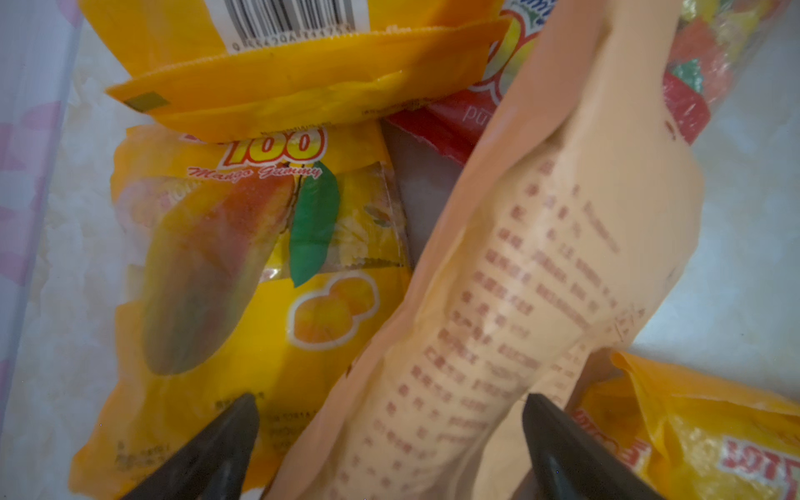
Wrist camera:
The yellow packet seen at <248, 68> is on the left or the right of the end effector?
Left

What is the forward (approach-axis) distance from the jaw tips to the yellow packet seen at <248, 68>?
Approximately 4.4 cm

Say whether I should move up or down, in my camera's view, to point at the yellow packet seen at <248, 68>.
Up

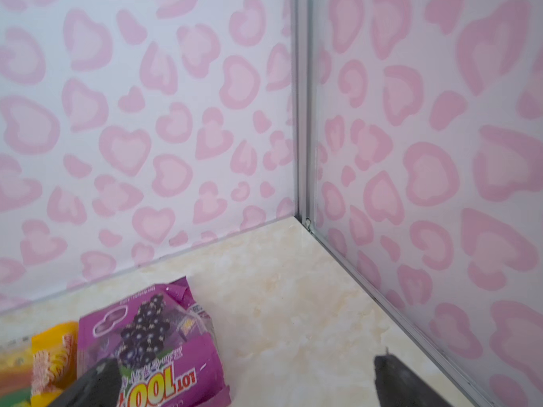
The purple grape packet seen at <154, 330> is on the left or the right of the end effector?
Left

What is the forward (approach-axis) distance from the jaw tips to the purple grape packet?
Approximately 14.1 cm

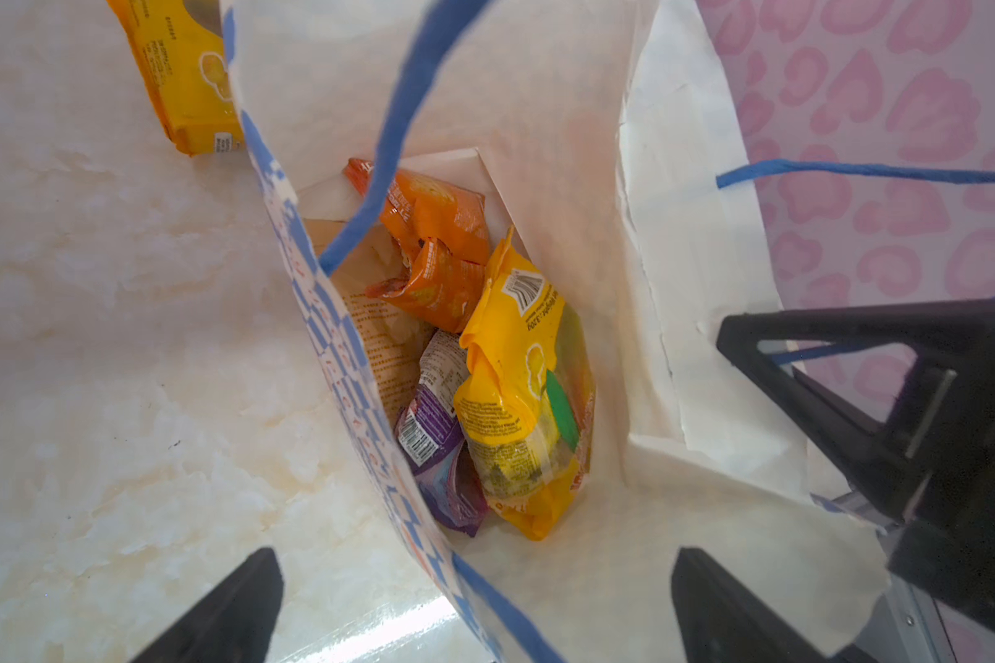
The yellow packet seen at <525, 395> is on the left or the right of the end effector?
Right

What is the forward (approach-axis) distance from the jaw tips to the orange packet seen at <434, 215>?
Approximately 22.1 cm

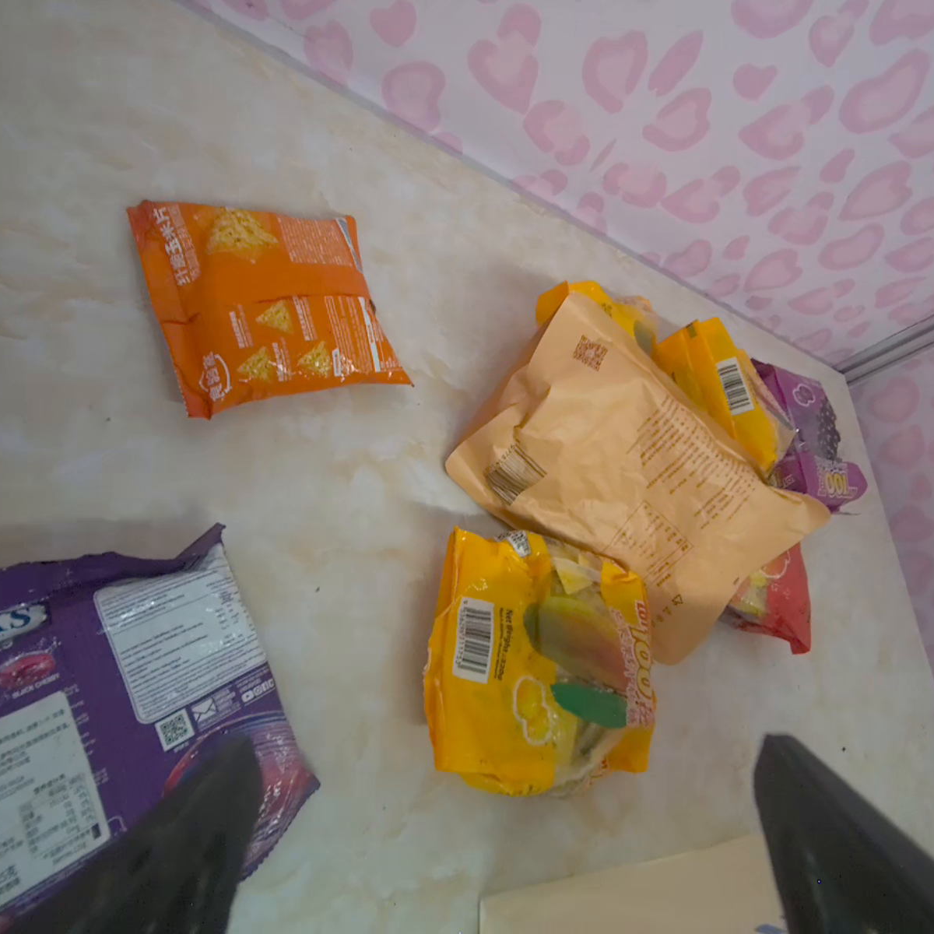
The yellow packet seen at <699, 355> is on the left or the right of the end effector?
Right

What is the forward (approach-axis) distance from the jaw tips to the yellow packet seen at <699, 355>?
Approximately 39.7 cm

